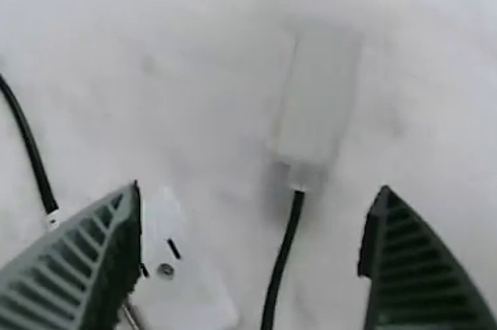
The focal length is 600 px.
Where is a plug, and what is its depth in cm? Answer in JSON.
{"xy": [181, 299], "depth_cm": 18.9}
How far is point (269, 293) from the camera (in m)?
0.184
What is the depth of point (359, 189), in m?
0.186
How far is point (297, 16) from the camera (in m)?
0.196
